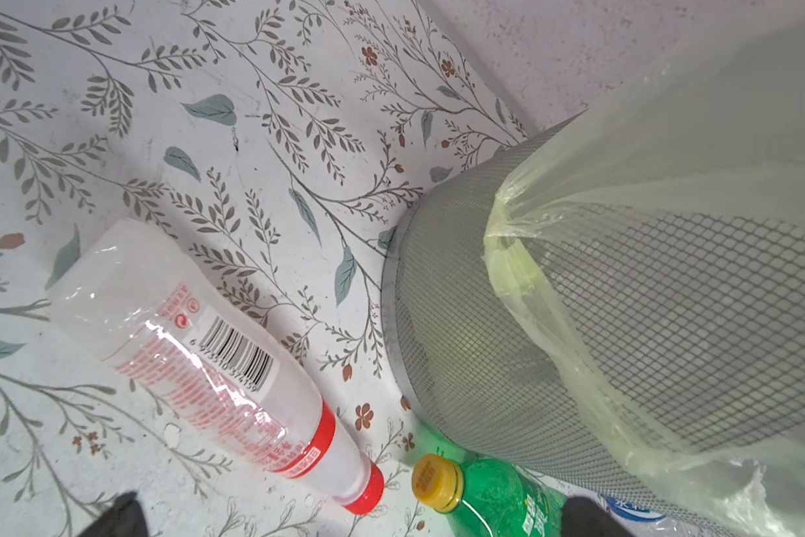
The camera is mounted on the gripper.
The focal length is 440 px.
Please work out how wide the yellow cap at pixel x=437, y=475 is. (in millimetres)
33mm
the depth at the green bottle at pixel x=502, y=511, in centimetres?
29.1cm
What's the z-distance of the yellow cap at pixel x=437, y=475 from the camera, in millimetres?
280mm
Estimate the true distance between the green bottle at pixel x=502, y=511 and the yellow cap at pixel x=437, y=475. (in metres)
0.054m
